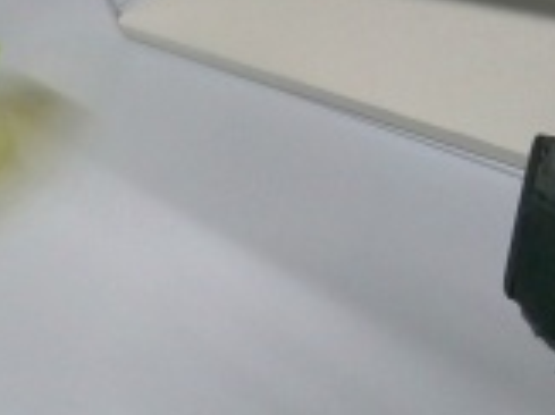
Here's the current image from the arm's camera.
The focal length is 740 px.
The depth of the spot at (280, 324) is 30 centimetres.
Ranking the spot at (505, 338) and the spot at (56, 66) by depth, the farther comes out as the spot at (56, 66).
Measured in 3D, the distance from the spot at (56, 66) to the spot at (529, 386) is 33 centimetres.
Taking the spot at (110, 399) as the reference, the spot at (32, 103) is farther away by 15 centimetres.
